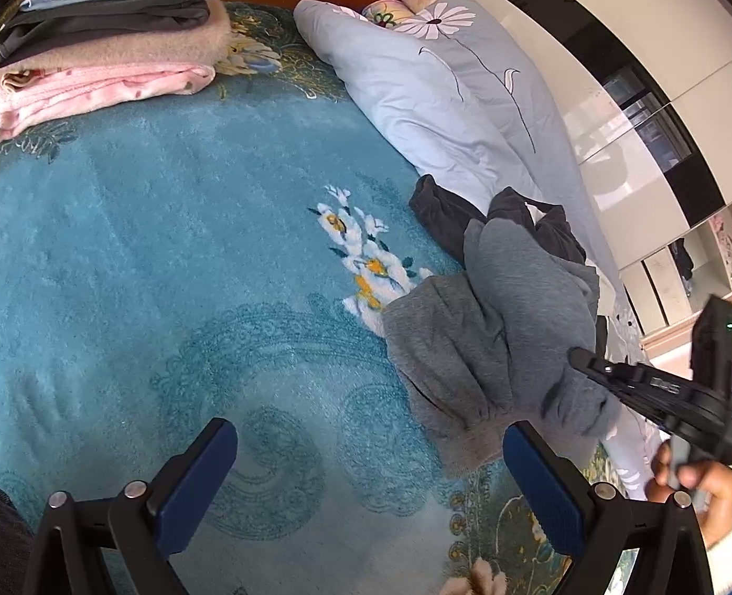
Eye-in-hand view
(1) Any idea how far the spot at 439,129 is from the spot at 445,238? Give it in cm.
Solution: Looks like 21.4 centimetres.
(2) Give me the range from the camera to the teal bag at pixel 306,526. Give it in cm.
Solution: I don't see a teal bag.
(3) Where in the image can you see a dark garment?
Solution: 441,208
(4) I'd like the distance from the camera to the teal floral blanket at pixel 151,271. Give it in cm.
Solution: The camera is 20.5 centimetres from the teal floral blanket at pixel 151,271.
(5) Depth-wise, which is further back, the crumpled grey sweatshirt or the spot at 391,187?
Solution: The spot at 391,187 is the farther one.
